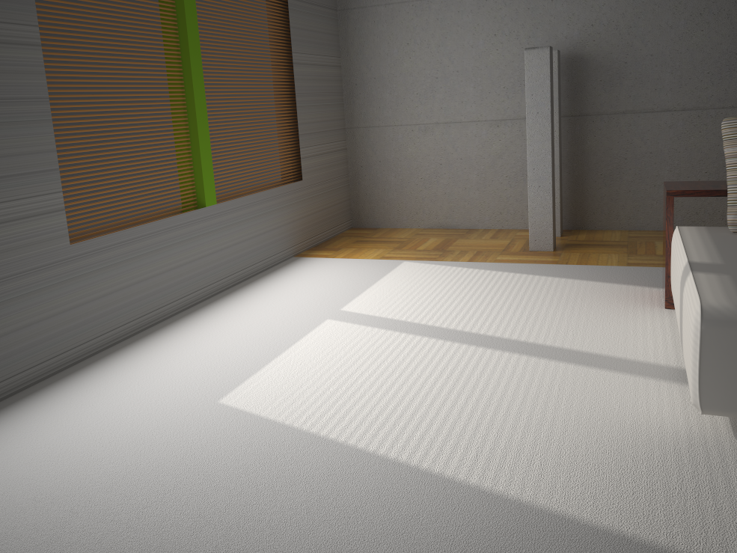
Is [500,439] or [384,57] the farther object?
[384,57]

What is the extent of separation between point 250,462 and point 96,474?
1.92 ft

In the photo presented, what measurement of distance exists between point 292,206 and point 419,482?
3923mm

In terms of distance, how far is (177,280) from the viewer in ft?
14.8

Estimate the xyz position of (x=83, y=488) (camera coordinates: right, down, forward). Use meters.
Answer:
(-1.05, 0.77, 2.50)

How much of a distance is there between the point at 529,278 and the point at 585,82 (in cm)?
232

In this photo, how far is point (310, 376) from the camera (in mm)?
3367

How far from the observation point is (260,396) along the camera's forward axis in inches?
125

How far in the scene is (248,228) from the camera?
17.4ft

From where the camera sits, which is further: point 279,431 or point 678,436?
point 279,431

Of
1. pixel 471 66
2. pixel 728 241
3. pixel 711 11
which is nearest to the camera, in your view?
pixel 728 241

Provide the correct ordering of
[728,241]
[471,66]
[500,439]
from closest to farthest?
[500,439]
[728,241]
[471,66]

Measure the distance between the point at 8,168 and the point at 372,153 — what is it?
13.8 ft

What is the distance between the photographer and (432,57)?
6.46 meters

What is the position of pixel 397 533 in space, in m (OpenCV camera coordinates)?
(0.09, 0.79, 2.13)

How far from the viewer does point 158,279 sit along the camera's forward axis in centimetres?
434

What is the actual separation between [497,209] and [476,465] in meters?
4.46

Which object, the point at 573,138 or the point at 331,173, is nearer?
the point at 573,138

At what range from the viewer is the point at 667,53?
18.7 feet

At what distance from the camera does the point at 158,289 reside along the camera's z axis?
434cm

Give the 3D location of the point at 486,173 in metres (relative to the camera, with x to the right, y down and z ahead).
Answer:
(1.18, -1.03, 6.57)

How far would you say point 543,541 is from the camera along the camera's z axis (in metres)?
2.05

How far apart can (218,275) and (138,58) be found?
5.42 feet
